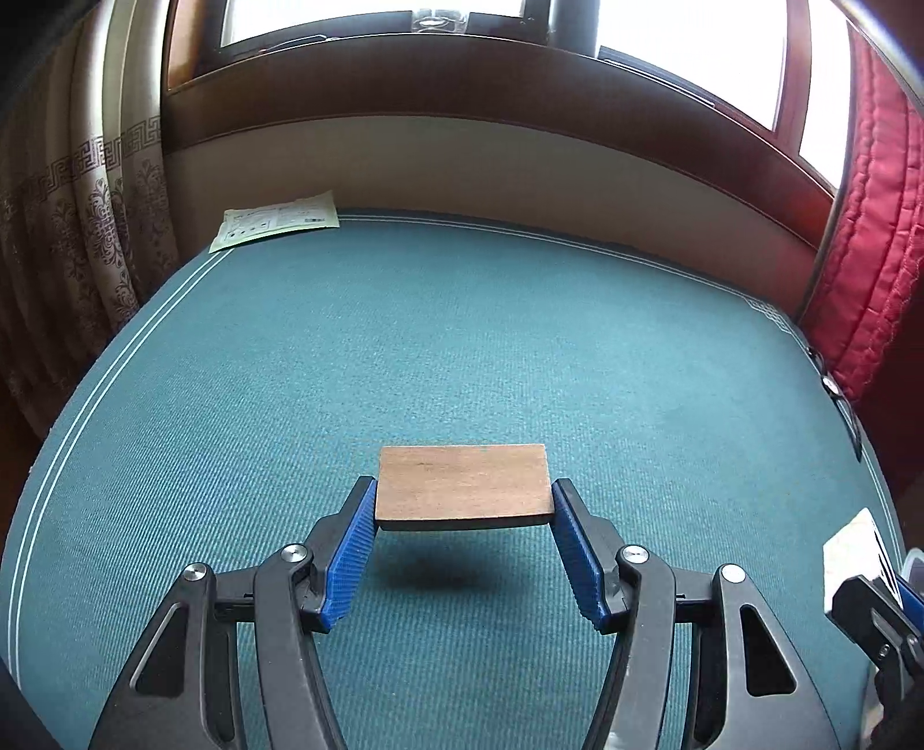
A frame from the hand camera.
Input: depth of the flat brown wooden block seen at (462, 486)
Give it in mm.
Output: 113mm, roughly.
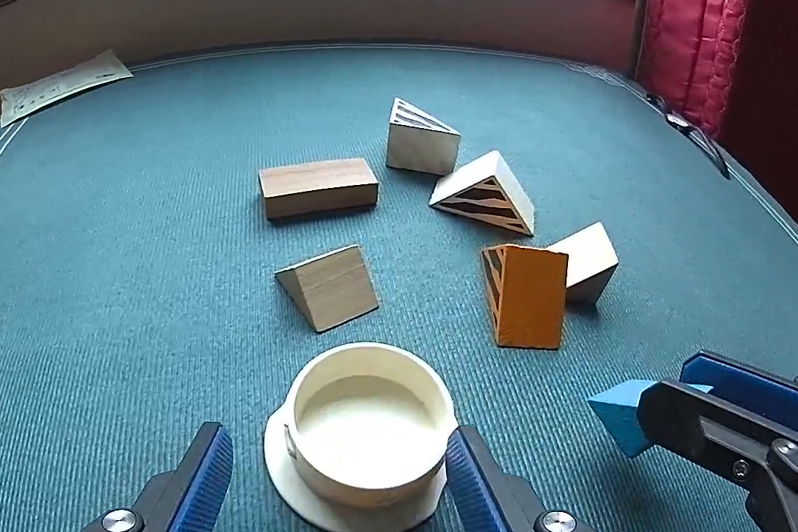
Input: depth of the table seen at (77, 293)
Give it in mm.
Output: 190mm, roughly.
